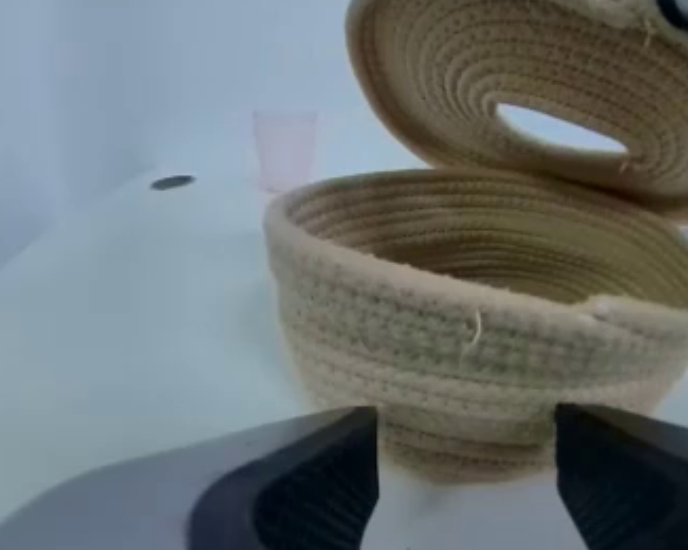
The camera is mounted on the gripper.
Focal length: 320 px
Which is farther out, the spot at pixel (191, 51) or the lid @ (570, 66)? The spot at pixel (191, 51)
Which is farther out, the spot at pixel (591, 422) or the spot at pixel (530, 500)? The spot at pixel (530, 500)
Which is farther out, the spot at pixel (297, 415) or the spot at pixel (468, 512)? The spot at pixel (297, 415)
Which is farther out, the spot at pixel (553, 415) or the spot at pixel (511, 216)? The spot at pixel (511, 216)
Please determine how far apart the spot at pixel (297, 415) and the lid @ (570, 66) are. Use cm. Round it. Don't use digits. Eighteen centimetres
What distance separates the spot at pixel (553, 415) from the spot at pixel (591, 422), in cm? Round it. Don't use digits. Three centimetres
In the actual world, the spot at pixel (530, 500) is how far from the spot at pixel (468, 512), in cm? Round it. Don't use digits. Two centimetres
How much distance lies between the spot at pixel (511, 216) and the spot at pixel (191, 51), point to point, in cm? Round it. Don't use digits. Fifty-four centimetres
